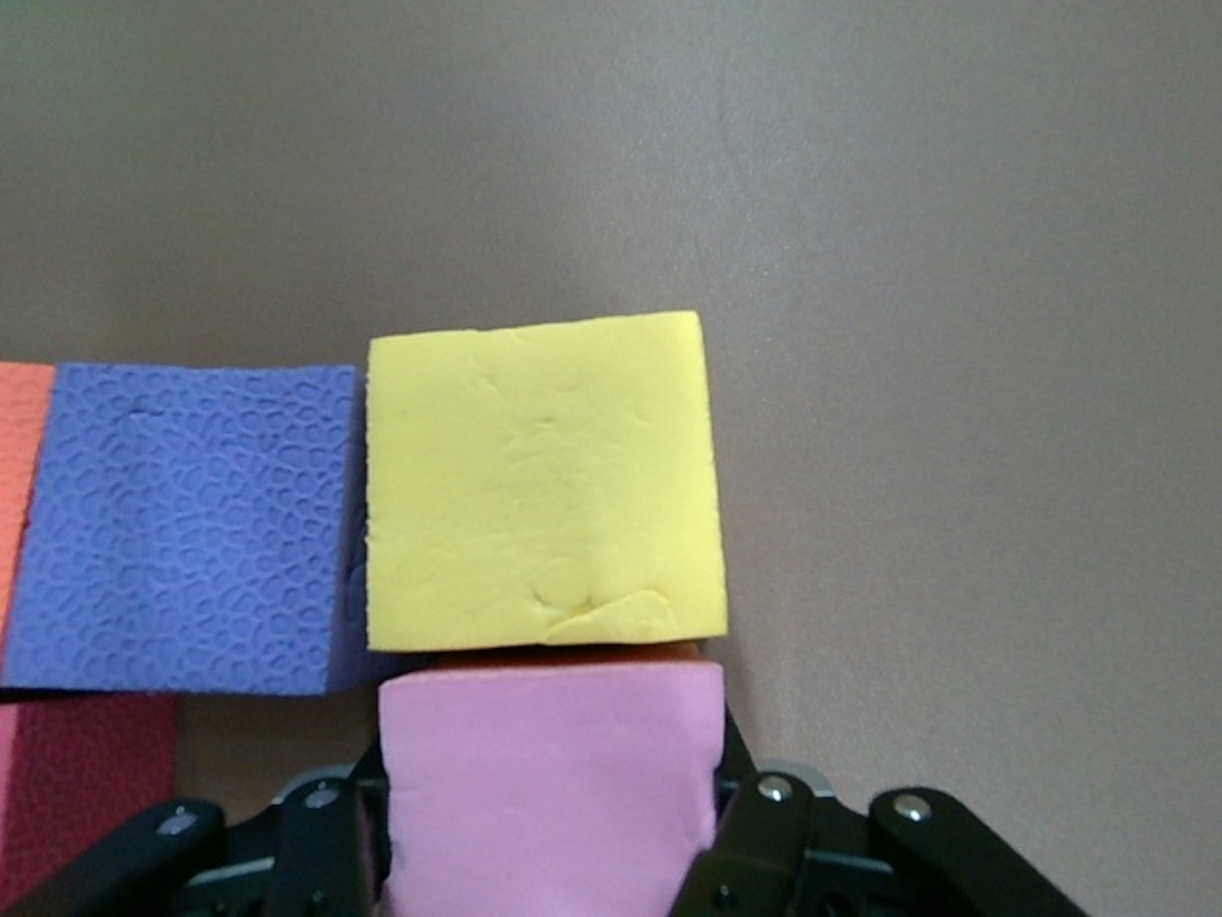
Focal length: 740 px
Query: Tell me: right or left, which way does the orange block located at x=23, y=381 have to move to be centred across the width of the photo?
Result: Right
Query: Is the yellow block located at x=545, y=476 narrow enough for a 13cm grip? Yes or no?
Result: Yes
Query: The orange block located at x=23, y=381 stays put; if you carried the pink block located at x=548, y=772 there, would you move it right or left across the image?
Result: Left
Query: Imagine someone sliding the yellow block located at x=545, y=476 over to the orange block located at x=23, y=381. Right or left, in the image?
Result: Left
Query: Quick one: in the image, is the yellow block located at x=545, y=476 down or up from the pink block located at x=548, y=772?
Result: Up
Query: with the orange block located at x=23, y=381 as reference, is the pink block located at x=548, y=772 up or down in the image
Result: Down
